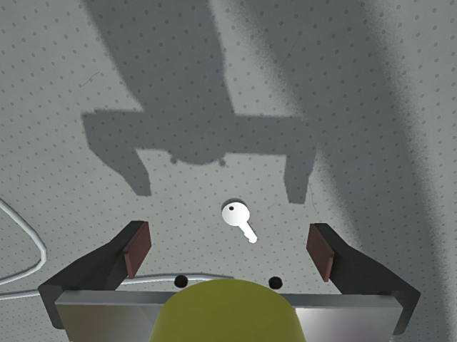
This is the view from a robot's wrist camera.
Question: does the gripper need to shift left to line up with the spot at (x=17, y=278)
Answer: Yes

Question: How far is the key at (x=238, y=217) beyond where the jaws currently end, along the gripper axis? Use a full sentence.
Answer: The forward distance from the fingertips along the tool axis to the key at (x=238, y=217) is 2.6 centimetres.

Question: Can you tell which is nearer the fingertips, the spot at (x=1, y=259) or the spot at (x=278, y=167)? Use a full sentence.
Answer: Measured against the spot at (x=1, y=259) and the spot at (x=278, y=167), the gripper tips sit closer to the spot at (x=278, y=167).

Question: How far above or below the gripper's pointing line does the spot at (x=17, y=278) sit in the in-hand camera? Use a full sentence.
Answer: From the hand camera's perspective, the spot at (x=17, y=278) is offset from the gripper centerline by 7.8 centimetres down.

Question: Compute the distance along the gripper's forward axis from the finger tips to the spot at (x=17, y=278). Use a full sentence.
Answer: The fingertips would draw even with the spot at (x=17, y=278) after a forward move of 3.4 centimetres.

